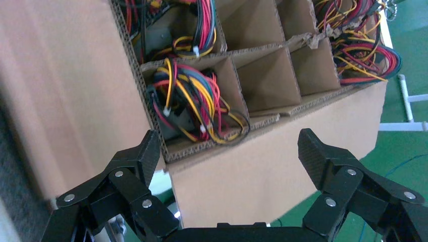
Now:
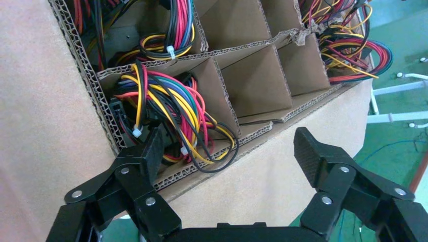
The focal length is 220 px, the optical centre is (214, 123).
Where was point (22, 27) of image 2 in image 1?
[94, 32]
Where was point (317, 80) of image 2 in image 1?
[328, 81]
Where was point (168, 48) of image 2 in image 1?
[194, 48]
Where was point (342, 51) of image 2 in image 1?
[357, 54]
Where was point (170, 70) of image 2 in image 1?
[196, 65]
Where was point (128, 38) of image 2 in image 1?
[162, 38]
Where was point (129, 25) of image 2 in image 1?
[164, 27]
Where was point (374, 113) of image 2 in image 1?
[407, 120]
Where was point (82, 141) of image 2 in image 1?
[128, 115]
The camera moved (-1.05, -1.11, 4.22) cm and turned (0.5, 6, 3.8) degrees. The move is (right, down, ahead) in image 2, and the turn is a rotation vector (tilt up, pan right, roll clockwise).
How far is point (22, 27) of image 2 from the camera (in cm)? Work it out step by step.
In image 1: (94, 32)
Lens distortion: small
With the camera's turn undone = (94, 32) rotated by (-0.5, -6, -3.8) degrees = (56, 38)
Parallax in x = 56 − 22 = 34 px
Pixels from centre = 56 − 214 = -158 px
Depth = (focal length × move right − pixels from centre × move ahead) / parallax = (220 × (-1.05) − (-158) × 4.22) / 34 = (-231 − (-666.76)) / 34 = 435.76 / 34 = 12.8 cm
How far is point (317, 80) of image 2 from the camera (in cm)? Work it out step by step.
In image 1: (328, 81)
Lens distortion: small
With the camera's turn undone = (328, 81) rotated by (-0.5, -6, -3.8) degrees = (297, 78)
Parallax in x = 297 − 317 = -20 px
Pixels from centre = 297 − 214 = 83 px
Depth = (focal length × move right − pixels from centre × move ahead) / parallax = (220 × (-1.05) − 83 × 4.22) / (-20) = (-231 − 350.26) / (-20) = -581.26 / (-20) = 29.1 cm
